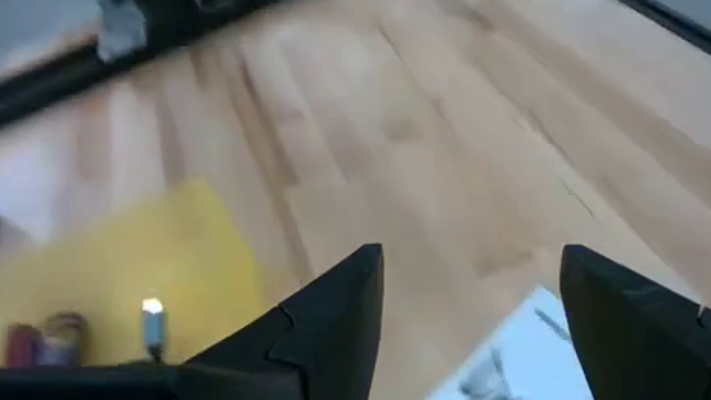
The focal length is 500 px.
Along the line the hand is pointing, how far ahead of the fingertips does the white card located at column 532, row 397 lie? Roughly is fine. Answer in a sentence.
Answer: The forward distance from the fingertips along the gripper's axis to the white card located at column 532, row 397 is 4 in.
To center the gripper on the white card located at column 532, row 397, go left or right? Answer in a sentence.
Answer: In the photo, the white card located at column 532, row 397 is found to the right of the gripper.
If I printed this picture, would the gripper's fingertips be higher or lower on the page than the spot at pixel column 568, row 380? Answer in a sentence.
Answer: In the picture, the gripper's fingertips appear higher than the spot at pixel column 568, row 380.
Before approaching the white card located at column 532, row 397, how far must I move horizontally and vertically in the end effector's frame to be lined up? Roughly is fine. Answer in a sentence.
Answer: In the gripper's frame, pointing the fingers straight at the white card located at column 532, row 397 calls for a shift of 2 in to the right and 5 in down.
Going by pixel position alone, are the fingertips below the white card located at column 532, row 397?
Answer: No.
